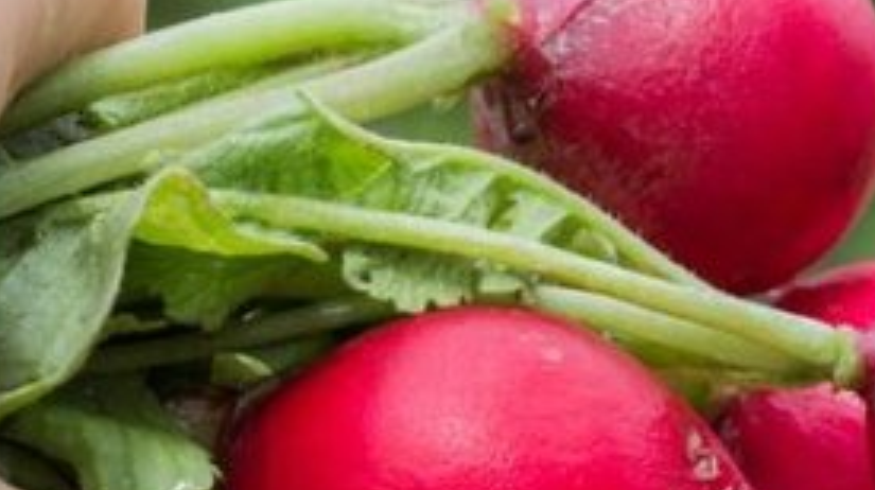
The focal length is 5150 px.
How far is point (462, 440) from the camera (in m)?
0.408
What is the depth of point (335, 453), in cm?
41.1
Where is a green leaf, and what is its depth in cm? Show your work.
Location: (421, 182)
Edges: (198, 151), (695, 278)
Apparent size = √((695 - 198)² + (278 - 151)²) = 513 px
Actual size ≈ 4.2 cm
Distance from the camera = focal length × actual size / apparent size = 5150 × 4.2 / 513 = 42.2 cm
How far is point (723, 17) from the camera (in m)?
0.435
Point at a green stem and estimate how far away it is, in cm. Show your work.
Location: (567, 268)
Edges: (211, 192), (854, 351)
Apparent size = √((854 - 211)² + (351 - 192)²) = 662 px
Actual size ≈ 5.4 cm
Distance from the camera = focal length × actual size / apparent size = 5150 × 5.4 / 662 = 42.0 cm
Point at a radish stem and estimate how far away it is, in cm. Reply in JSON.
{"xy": [249, 106], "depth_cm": 42.5}
